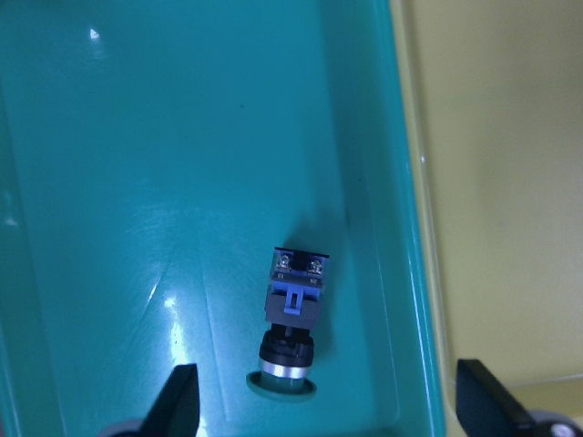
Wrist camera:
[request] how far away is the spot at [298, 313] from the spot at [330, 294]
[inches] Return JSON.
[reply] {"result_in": 2.1}
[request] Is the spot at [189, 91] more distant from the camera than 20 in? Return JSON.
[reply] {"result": false}
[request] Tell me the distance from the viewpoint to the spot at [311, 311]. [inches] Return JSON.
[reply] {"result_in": 9.2}
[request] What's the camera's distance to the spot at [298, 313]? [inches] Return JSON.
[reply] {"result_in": 9.1}
